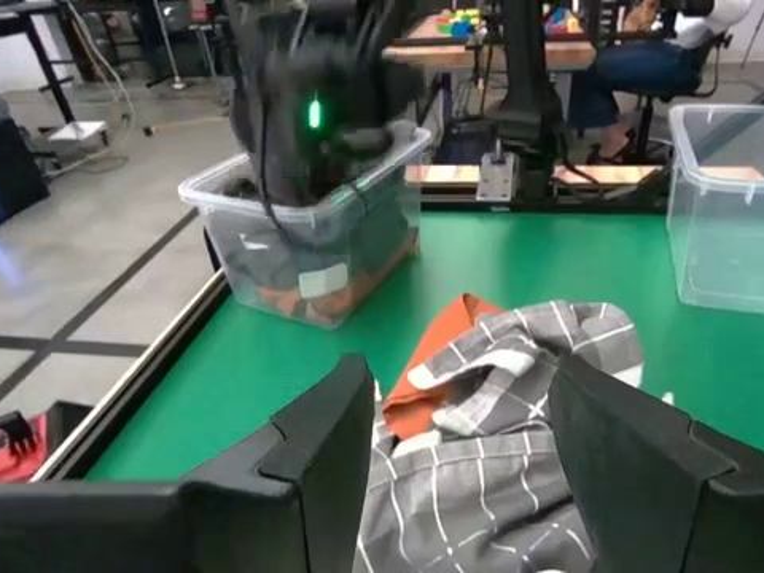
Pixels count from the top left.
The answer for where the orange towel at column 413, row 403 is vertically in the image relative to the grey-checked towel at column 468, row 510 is up.
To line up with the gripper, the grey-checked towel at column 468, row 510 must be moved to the left in this image.
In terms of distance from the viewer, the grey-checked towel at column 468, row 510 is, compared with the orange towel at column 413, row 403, closer.
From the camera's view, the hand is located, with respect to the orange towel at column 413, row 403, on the right.
